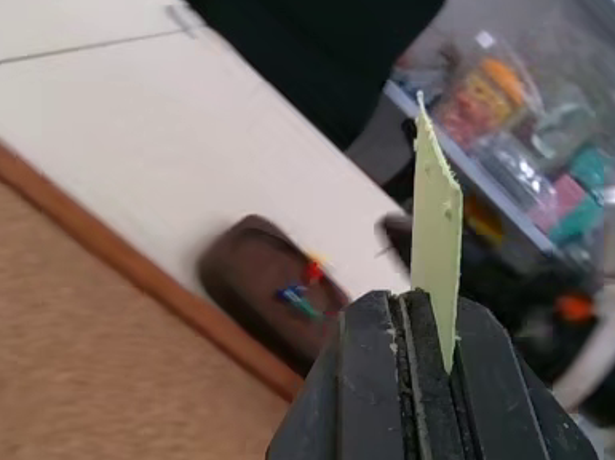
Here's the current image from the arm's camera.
Q: Please report the distance between the lens and the surface at 26,376. [millimetres] Roughly is fine. Format: JSON
A: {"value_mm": 194}
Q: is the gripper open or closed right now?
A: it's closed on a thin pale yellow-green piece.
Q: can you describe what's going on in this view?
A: dark gripper jaws are holding up a thin, pale yellow-green piece in front of a tilted, blurry scene. behind it there's a white surface with a dark brown tray holding a few small colorful bits, next to a tan area with a reddish-brown edge. a bin full of colorful plastic-wrapped items sits at the upper right.
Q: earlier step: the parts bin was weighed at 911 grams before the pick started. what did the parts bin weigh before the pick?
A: it weighed 911 grams.
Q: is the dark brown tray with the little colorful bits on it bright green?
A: no, the tray is dark brown.
Q: Am I right that the point seen at 299,296 is closer to the camera than the surface at 368,424, or not? Format: JSON
A: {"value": false}
